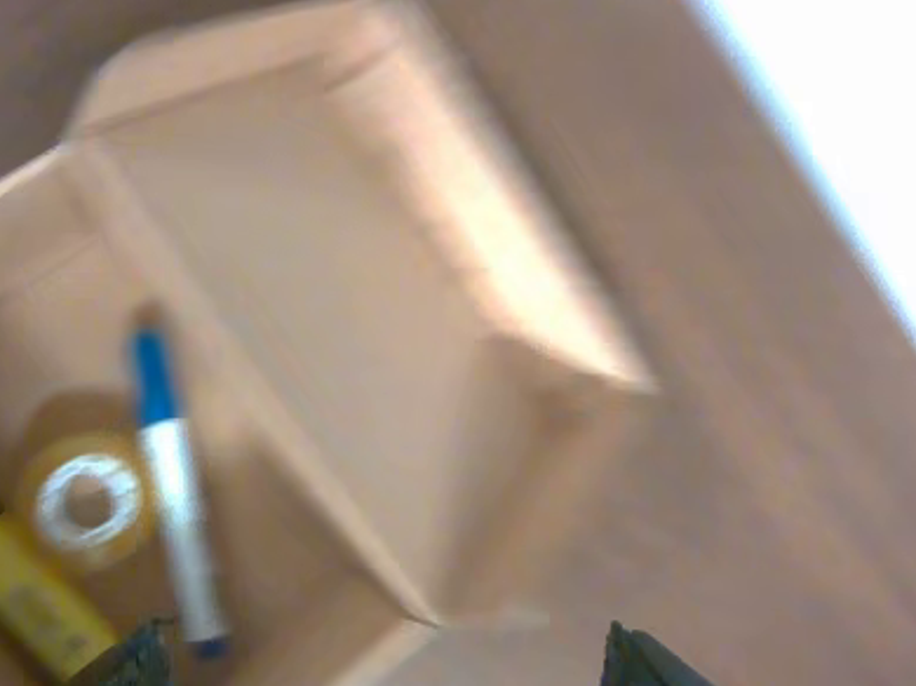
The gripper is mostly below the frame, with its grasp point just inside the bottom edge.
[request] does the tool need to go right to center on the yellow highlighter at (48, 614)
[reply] No
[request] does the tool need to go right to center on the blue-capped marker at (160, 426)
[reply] No
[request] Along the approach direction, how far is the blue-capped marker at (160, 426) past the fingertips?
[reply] Roughly 0.207 metres
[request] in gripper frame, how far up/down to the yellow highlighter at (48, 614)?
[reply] 0.136 metres down
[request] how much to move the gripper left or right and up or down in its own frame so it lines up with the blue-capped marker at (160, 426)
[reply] 0.097 metres left, 0.074 metres down
